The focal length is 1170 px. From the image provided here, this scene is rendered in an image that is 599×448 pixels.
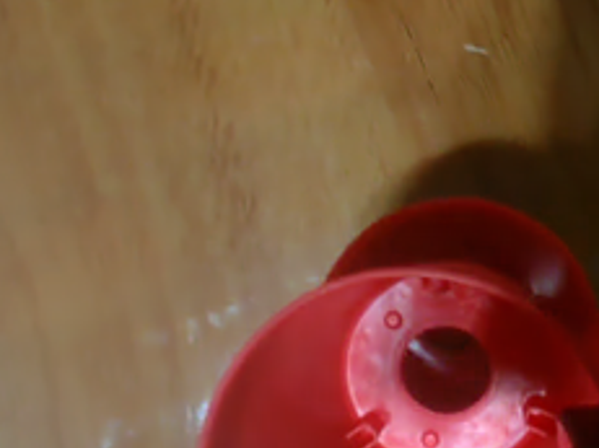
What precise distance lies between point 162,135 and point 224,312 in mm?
66

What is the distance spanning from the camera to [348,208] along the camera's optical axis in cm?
41.0

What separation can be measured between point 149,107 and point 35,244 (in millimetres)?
62

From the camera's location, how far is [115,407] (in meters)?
0.42

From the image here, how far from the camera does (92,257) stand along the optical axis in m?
0.42

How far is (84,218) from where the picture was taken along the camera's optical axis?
1.380ft

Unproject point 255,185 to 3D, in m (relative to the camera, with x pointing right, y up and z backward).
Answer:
(-0.015, 0.014, -0.414)

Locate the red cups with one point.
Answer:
(408, 410)

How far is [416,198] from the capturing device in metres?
0.41

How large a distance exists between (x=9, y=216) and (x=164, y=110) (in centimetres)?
6.6

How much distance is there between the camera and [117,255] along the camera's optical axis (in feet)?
1.38

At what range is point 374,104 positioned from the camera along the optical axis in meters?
0.41

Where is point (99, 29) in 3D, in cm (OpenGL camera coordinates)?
(-7.0, 6.9, -42.0)

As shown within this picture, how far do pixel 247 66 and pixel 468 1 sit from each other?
3.19 inches

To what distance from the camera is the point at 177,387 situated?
1.367 feet
